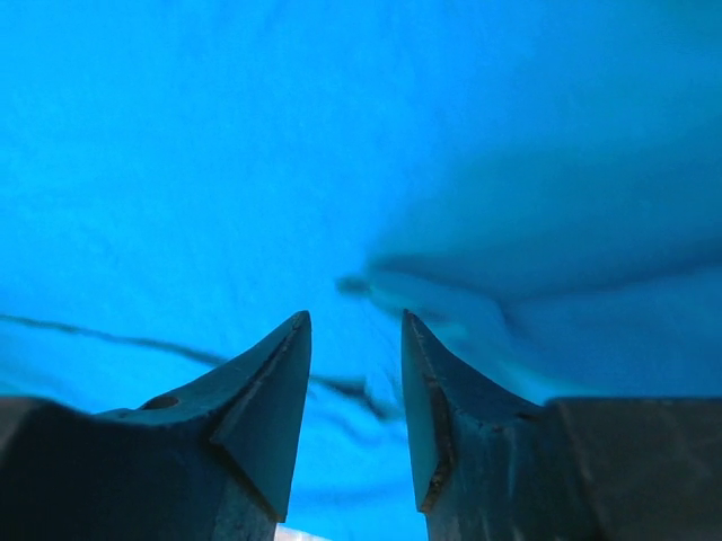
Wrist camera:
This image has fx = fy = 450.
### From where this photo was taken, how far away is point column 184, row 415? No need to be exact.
Estimated at 7 centimetres.

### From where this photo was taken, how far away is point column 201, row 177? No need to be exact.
Estimated at 19 centimetres.

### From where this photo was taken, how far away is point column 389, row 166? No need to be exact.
Estimated at 16 centimetres.

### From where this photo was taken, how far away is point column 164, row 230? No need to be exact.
Estimated at 21 centimetres.

